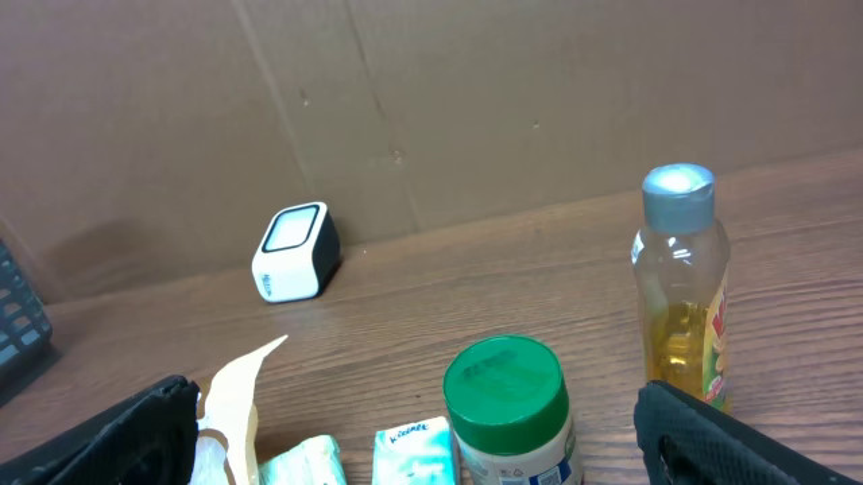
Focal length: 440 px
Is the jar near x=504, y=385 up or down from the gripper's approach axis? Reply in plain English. In the gripper's own frame, pointing straight at the jar near x=504, y=385 requires the gripper to move down.
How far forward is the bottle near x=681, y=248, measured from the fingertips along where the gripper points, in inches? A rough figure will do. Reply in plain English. Projected onto the approach axis, the distance from the fingertips to the bottle near x=681, y=248 comes to 5 inches.
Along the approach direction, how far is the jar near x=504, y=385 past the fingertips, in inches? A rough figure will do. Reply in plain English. Ignoring sideways offset, the jar near x=504, y=385 is ahead of the fingertips along the approach axis by 4 inches.
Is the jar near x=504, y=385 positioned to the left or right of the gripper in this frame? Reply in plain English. Aligning the TCP with the jar near x=504, y=385 requires a shift to the right.
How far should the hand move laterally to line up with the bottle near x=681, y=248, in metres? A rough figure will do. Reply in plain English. The arm's lateral step to align the jaws with the bottle near x=681, y=248 is 0.12 metres right.
